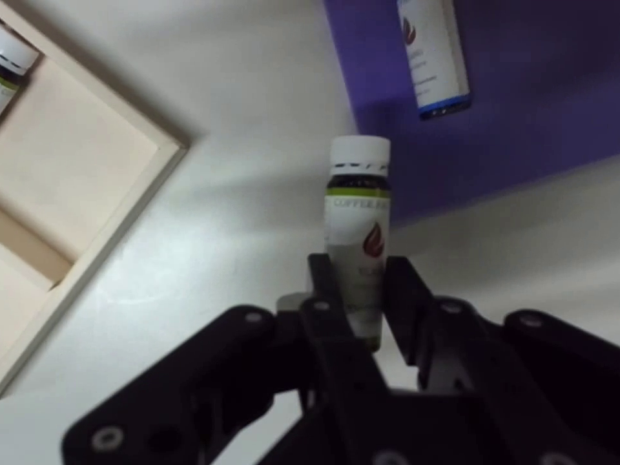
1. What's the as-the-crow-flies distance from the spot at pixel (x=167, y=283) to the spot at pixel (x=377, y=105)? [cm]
Estimated: 14.3 cm.
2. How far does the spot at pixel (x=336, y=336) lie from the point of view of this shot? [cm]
Roughly 10.9 cm from the viewpoint.
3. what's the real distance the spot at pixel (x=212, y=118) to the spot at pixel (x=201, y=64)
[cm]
It comes to 2.7 cm.
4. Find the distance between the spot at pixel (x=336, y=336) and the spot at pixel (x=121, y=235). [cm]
About 16.8 cm.
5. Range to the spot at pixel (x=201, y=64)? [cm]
23.4 cm or so.
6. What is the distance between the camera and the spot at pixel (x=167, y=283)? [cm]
Roughly 24.8 cm from the viewpoint.
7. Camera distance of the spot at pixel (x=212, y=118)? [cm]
23.8 cm.
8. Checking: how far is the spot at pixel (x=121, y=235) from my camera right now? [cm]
That's 24.0 cm.
